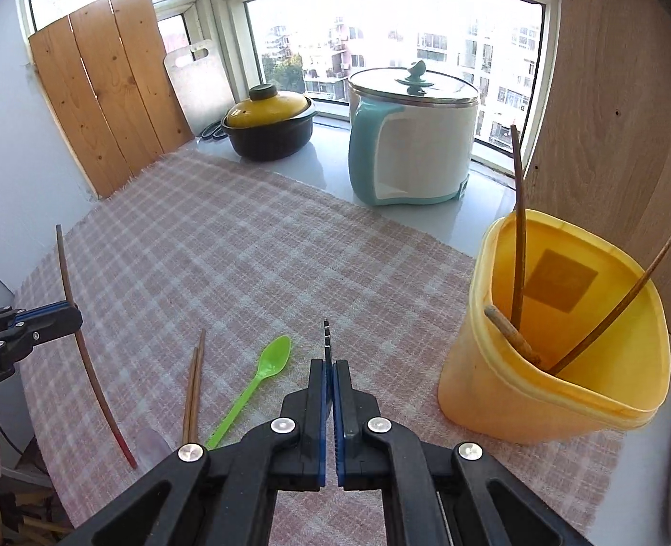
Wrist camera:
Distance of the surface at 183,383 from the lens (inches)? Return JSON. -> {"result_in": 9.5}
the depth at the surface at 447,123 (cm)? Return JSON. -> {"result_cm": 28.0}
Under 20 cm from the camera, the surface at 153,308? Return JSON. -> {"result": false}
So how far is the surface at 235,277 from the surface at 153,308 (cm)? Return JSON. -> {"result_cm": 11.0}
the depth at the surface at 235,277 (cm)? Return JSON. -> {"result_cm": 31.9}
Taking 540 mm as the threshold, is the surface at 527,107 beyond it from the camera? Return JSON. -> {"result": false}
